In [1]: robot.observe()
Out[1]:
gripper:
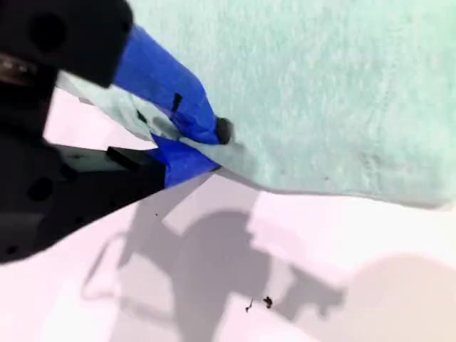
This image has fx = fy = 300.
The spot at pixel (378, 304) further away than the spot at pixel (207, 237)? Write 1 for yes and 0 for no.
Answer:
0
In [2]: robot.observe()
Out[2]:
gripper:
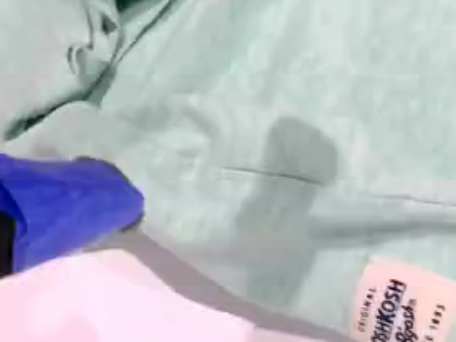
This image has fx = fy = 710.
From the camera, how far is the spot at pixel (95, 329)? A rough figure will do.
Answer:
192 mm
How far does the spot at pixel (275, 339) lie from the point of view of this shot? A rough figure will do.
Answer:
168 mm
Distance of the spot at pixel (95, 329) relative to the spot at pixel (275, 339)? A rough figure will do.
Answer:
54 mm
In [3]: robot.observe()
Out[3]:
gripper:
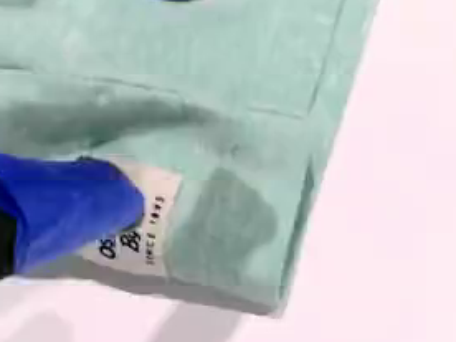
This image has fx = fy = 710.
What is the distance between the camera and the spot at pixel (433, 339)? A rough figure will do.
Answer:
134 mm
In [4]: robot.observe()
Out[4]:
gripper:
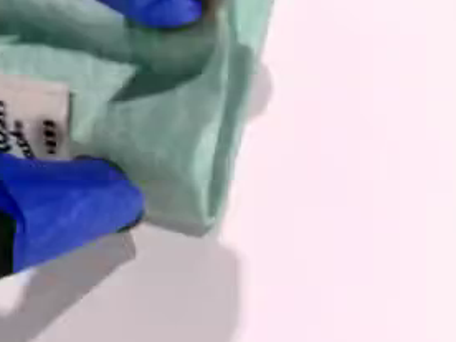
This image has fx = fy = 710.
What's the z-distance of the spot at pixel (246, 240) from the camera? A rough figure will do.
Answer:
115 mm
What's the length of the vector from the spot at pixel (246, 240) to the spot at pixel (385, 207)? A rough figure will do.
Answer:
23 mm
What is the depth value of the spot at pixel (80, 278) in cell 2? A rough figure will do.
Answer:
198 mm
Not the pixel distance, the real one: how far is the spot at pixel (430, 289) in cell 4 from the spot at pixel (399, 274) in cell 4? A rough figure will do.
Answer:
5 mm
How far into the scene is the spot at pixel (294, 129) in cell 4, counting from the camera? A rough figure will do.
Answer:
118 mm
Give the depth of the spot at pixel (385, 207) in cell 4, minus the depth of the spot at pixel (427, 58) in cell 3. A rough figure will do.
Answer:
-60 mm
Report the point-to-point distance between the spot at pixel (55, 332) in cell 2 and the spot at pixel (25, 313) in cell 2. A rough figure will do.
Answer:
13 mm
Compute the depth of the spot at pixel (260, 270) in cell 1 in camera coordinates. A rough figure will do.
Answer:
103 mm
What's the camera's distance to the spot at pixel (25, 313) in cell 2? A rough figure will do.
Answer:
205 mm
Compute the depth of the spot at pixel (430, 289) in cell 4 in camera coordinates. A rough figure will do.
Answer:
102 mm
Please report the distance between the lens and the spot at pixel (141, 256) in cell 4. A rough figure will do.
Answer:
121 mm
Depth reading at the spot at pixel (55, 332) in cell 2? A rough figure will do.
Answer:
198 mm
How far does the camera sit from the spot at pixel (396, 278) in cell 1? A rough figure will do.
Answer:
84 mm
